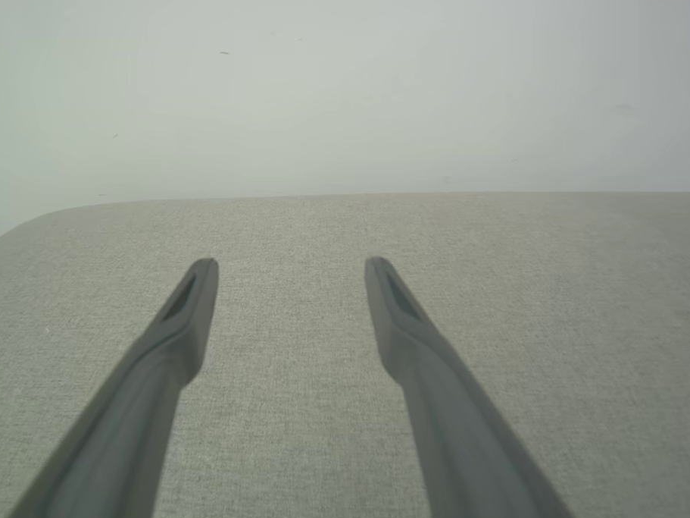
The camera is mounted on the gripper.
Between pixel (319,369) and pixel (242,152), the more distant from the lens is pixel (242,152).
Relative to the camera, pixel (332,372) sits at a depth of 0.234m.
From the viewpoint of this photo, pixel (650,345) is 0.260m away.
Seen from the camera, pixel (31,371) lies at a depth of 0.225m.
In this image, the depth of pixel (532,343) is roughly 0.258m.
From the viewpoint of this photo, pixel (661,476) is 0.196m away.
